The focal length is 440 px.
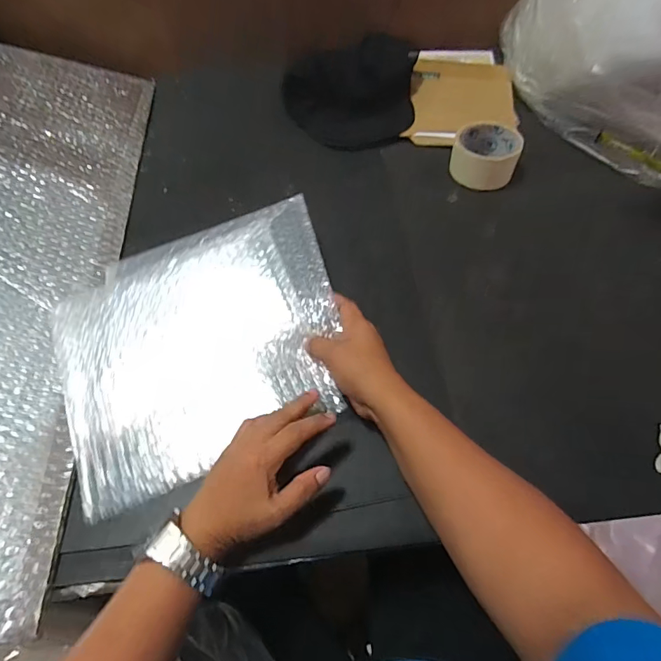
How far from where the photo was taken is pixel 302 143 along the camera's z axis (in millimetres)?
659

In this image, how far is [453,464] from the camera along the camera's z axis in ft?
1.070

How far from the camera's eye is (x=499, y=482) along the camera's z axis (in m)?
0.309

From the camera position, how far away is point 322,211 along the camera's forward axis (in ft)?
1.969

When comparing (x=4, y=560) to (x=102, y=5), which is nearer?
(x=4, y=560)

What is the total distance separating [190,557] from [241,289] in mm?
254

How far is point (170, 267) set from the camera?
0.483m

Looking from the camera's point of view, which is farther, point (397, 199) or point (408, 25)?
point (408, 25)

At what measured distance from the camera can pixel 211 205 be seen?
2.035 ft

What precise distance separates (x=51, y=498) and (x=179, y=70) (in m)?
0.699

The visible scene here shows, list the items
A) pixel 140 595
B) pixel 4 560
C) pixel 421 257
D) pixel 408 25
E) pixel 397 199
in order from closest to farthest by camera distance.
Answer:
pixel 140 595
pixel 4 560
pixel 421 257
pixel 397 199
pixel 408 25

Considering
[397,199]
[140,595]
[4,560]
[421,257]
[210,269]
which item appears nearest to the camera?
[140,595]

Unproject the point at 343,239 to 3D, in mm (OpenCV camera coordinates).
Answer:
(17, -116, 563)

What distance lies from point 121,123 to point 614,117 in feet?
2.404

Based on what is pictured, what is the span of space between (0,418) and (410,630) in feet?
1.496

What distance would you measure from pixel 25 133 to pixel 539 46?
0.730 metres

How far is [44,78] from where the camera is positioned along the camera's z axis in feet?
2.274

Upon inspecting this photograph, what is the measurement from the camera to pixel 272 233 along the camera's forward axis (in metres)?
0.494

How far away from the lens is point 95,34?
73.3 centimetres

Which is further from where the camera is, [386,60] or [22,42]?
[22,42]

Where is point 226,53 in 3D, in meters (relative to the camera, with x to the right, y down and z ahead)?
(-0.172, -0.459, 0.737)

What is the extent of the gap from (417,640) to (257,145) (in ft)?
2.158

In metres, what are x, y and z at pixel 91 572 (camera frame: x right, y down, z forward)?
(-0.200, 0.204, 0.373)
